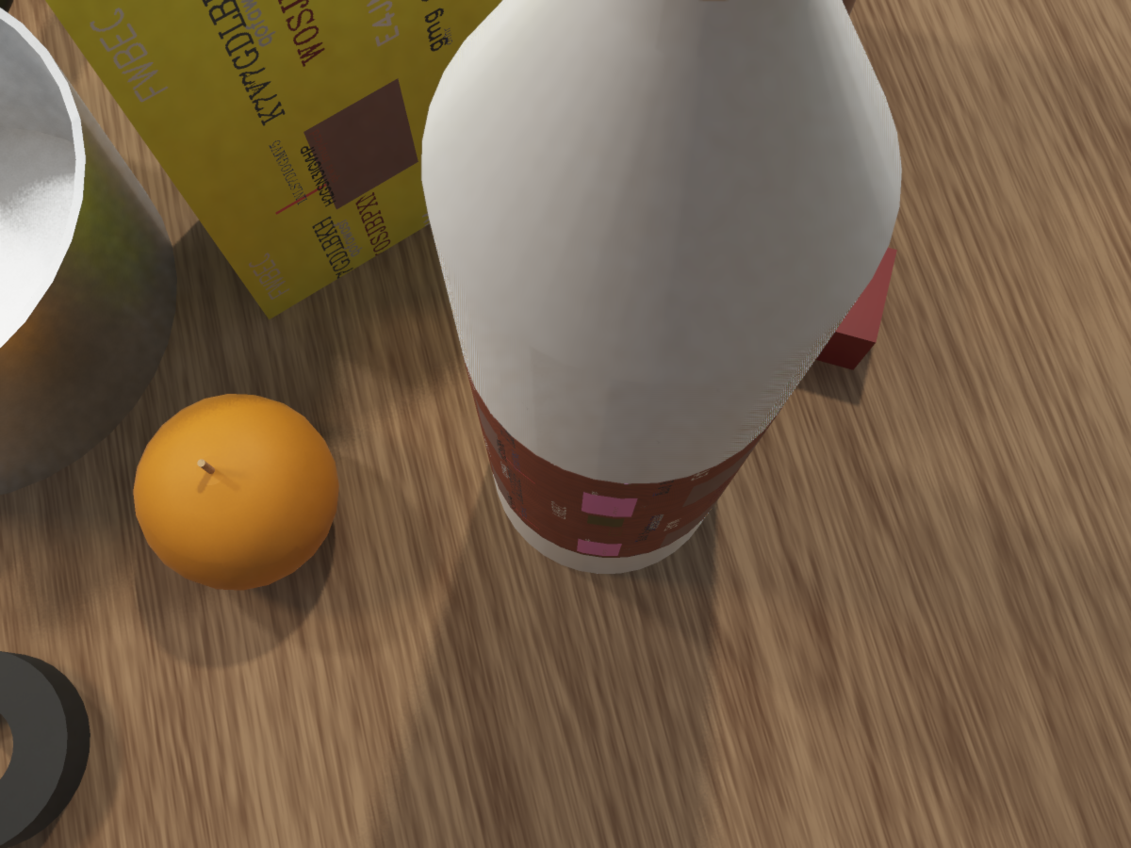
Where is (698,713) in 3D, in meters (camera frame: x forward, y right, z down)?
(0.393, 0.049, 0.107)

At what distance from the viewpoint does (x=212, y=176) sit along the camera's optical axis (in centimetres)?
33.4

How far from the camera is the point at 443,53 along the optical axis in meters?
0.35

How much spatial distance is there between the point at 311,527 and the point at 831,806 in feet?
0.69

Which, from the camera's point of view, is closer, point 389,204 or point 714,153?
point 714,153

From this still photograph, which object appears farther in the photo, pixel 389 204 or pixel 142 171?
pixel 142 171

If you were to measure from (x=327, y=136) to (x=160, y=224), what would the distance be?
0.397ft

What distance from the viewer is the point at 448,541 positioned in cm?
41.0

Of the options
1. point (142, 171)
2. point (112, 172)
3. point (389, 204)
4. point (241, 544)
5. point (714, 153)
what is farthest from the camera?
point (142, 171)

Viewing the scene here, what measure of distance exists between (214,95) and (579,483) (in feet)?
0.51

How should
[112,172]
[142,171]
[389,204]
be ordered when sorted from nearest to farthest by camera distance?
[112,172], [389,204], [142,171]

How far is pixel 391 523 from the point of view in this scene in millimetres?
412

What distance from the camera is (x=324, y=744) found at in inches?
15.32

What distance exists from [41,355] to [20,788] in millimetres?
149

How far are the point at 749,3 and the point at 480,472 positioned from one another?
0.981ft

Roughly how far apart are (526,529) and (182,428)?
0.402 feet

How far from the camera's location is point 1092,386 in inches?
16.90

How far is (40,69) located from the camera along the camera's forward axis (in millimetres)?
386

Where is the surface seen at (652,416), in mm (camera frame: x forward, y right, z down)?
(203, 17, -1)

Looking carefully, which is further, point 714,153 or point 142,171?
point 142,171

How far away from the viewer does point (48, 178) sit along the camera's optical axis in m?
0.45

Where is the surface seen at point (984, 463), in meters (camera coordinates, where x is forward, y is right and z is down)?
(0.420, 0.165, 0.015)

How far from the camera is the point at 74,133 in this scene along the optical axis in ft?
1.15
